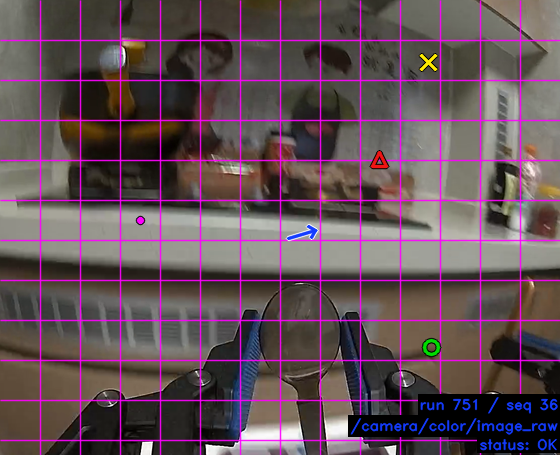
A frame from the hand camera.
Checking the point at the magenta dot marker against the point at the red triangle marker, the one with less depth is the point at the magenta dot marker.
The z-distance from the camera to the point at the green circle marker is 464 millimeters.
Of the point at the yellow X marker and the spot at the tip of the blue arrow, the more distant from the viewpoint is the point at the yellow X marker.
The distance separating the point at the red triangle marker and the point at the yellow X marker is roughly 450 millimeters.
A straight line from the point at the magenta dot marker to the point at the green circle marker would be 491 millimeters long.
